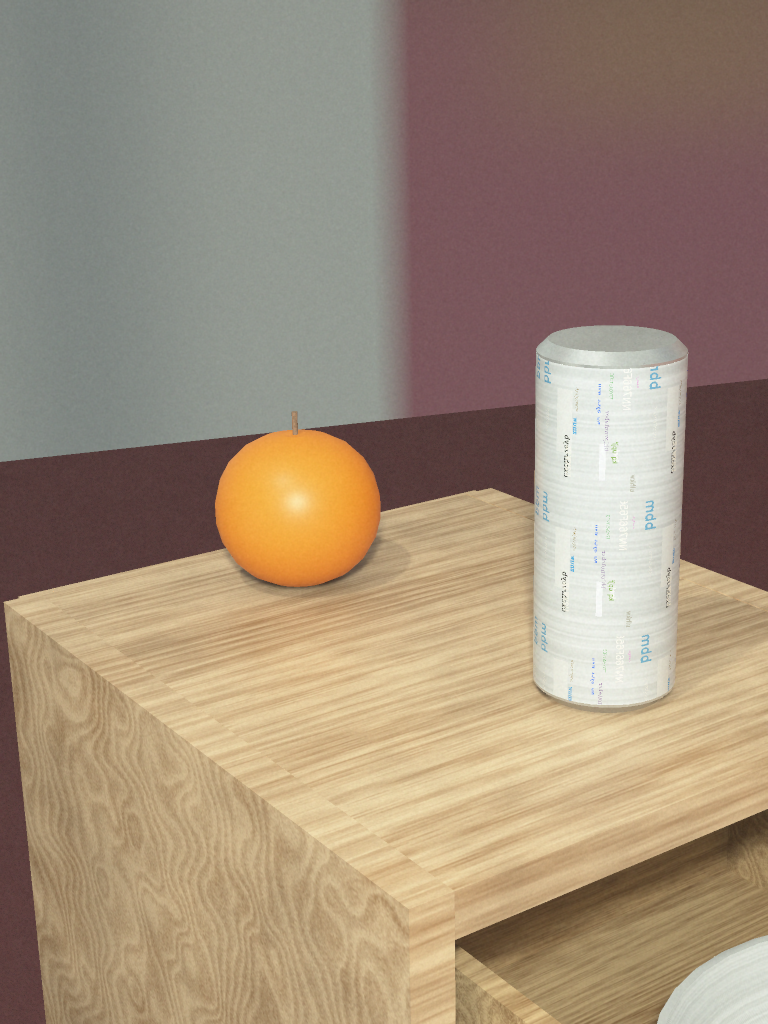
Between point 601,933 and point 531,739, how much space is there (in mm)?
134

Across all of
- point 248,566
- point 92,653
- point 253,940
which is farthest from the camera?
point 248,566

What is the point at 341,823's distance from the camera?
0.508 meters

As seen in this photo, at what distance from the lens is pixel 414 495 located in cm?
468.0

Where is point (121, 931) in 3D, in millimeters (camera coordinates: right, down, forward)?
(-108, 173, 658)

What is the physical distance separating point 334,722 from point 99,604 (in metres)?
0.162

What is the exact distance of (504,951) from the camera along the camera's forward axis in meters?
0.630

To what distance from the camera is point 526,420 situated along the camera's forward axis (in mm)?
5464

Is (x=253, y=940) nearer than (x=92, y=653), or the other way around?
(x=253, y=940)

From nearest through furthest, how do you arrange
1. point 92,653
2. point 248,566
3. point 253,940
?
point 253,940 < point 92,653 < point 248,566

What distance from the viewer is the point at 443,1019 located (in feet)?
1.572

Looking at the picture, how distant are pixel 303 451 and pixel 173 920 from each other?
0.663ft

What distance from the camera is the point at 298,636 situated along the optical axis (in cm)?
65.7

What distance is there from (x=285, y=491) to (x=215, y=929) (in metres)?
0.188

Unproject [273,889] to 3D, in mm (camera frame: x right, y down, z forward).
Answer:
(-37, 125, 531)

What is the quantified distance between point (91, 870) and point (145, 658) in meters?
0.103

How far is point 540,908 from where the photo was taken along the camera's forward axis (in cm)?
63.6

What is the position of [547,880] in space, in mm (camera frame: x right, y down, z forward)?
(50, 113, 491)

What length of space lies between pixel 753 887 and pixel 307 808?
255mm

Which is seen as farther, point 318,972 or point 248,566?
point 248,566

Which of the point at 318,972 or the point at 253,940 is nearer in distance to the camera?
the point at 318,972

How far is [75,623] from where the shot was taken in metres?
0.674

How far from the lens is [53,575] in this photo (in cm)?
409.5
